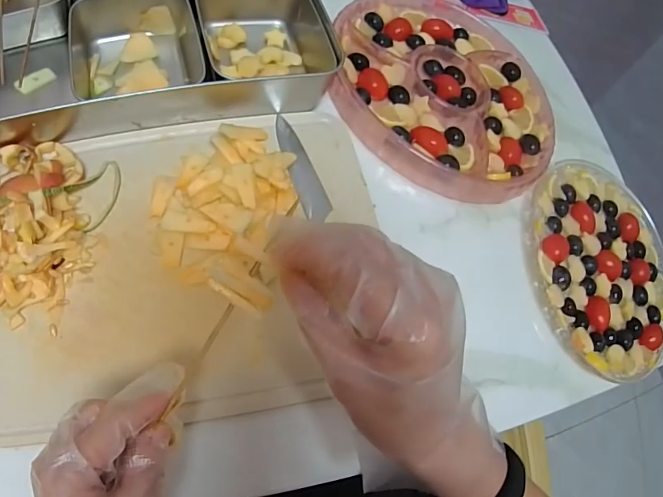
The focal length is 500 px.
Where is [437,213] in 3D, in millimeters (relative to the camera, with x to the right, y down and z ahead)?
(97, -32, 441)

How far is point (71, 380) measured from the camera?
306mm

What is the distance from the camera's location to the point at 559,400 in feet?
1.342

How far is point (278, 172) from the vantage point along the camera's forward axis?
37.6 cm

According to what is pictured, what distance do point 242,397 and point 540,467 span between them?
1.960 feet

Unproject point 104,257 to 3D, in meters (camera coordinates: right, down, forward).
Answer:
(-0.167, 0.004, 0.343)

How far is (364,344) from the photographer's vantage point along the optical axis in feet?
0.746

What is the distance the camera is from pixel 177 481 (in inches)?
12.11

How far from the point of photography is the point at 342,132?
436mm

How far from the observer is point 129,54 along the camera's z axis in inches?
16.36

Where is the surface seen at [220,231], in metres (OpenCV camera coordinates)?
(-0.082, -0.013, 0.365)

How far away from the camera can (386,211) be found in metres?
0.423

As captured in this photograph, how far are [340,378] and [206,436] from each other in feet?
0.464

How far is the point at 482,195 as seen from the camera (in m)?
0.446
